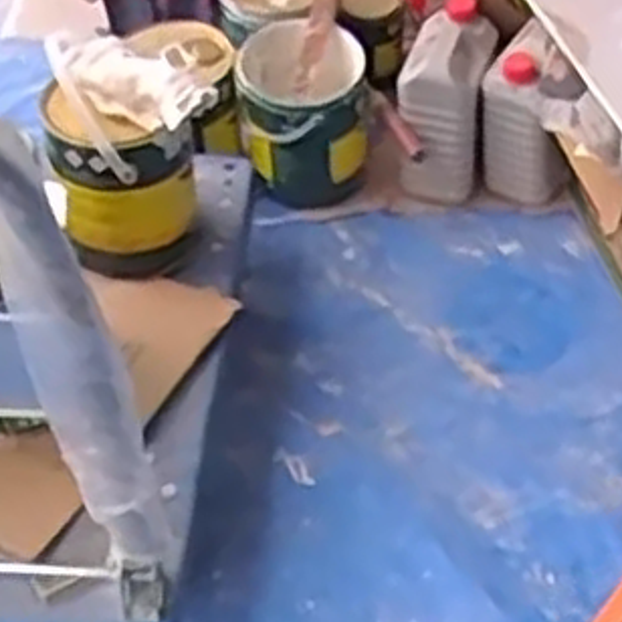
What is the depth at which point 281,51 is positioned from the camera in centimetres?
173.7

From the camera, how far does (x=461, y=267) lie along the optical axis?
1.670m

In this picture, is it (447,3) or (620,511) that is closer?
(620,511)

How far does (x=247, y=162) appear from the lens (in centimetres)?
161.3

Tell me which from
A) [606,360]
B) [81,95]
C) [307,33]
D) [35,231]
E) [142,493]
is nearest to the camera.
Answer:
[35,231]

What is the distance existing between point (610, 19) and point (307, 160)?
16.86 inches

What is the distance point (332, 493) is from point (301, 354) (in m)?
0.196

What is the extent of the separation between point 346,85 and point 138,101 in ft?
1.202

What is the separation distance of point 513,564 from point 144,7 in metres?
0.979

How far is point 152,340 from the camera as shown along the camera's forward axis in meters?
1.416

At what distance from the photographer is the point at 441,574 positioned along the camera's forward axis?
139.7 cm

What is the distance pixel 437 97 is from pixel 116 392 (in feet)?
2.511

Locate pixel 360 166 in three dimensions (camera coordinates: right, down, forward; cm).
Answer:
(6.7, -19.3, 175.6)

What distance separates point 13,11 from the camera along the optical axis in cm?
202.3

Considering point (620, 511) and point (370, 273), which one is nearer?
point (620, 511)

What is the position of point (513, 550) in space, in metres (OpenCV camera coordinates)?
(0.221, 0.261, 1.402)

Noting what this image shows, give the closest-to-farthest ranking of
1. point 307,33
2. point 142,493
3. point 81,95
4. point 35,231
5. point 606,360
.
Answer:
1. point 35,231
2. point 142,493
3. point 81,95
4. point 606,360
5. point 307,33

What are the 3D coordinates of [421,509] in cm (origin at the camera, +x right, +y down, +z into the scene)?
(12.4, 22.5, 146.2)

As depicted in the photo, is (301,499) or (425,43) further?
(425,43)

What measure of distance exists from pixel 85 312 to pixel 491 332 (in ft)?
2.524

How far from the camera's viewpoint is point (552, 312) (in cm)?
161.9

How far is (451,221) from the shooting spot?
1.732 m

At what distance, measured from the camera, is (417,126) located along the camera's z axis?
1.644 m
